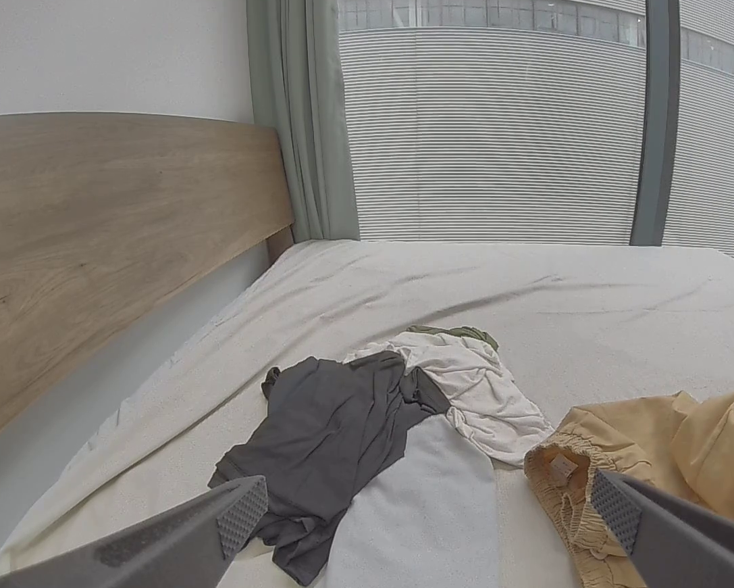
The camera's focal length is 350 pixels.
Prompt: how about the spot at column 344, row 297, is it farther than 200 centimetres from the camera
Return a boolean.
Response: false

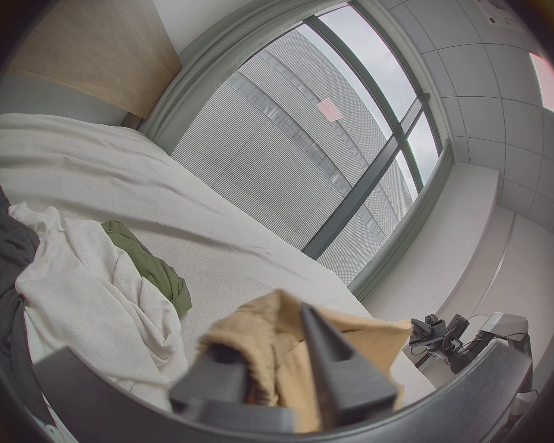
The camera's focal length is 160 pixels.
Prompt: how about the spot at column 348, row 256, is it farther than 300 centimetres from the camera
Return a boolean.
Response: false

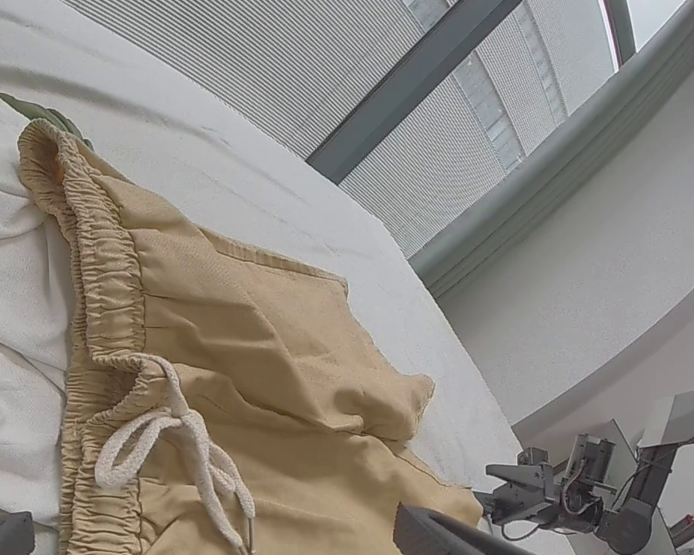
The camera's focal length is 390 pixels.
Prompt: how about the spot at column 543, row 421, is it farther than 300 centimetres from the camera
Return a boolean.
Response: false

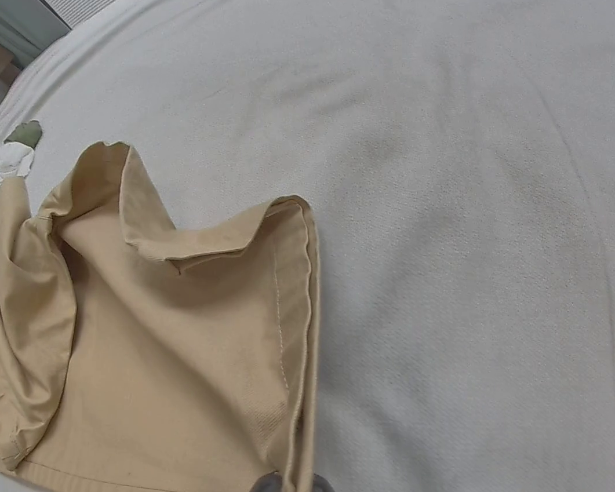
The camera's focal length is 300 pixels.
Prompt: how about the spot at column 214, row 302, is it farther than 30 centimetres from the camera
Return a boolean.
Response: false

